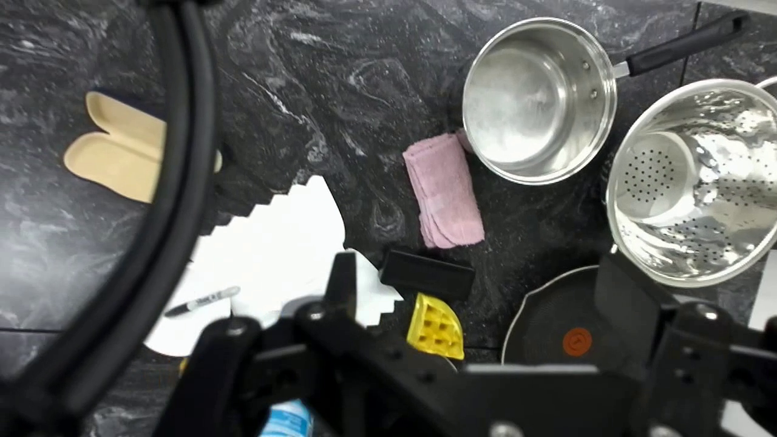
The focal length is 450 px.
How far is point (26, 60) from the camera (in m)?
0.496
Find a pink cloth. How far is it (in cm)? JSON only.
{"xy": [451, 223], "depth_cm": 58.4}
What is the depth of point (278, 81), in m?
0.537
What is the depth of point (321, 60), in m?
0.538
